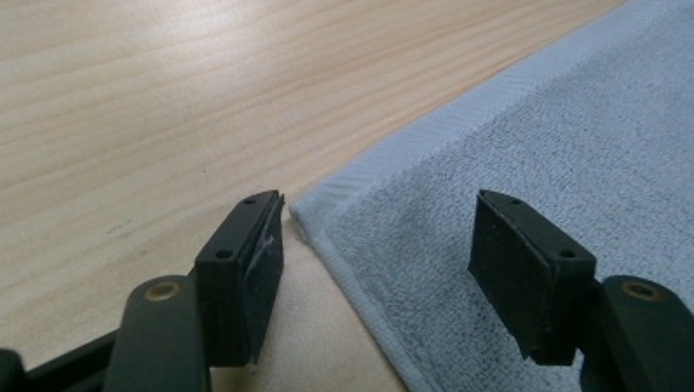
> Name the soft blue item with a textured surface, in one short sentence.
It is a towel.
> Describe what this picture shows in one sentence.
Two black gripper fingers are positioned near the corner of a blue towel lying on a light wood-grain surface.
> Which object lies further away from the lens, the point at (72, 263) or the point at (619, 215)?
the point at (619, 215)
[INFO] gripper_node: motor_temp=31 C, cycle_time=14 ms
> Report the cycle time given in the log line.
14 ms
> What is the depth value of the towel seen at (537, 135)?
6.0 inches
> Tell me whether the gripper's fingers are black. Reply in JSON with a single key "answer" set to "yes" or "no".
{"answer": "yes"}
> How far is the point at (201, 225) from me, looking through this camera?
4.4 inches
